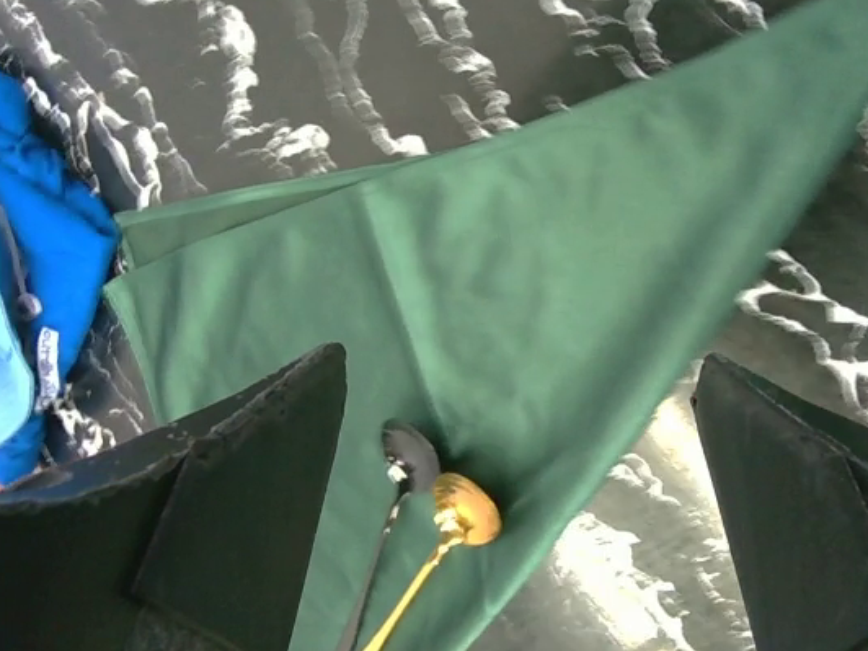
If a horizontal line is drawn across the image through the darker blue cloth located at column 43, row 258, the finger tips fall below it.
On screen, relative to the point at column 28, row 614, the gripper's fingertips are higher.
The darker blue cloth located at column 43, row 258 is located 419 mm from the end effector's fingertips.
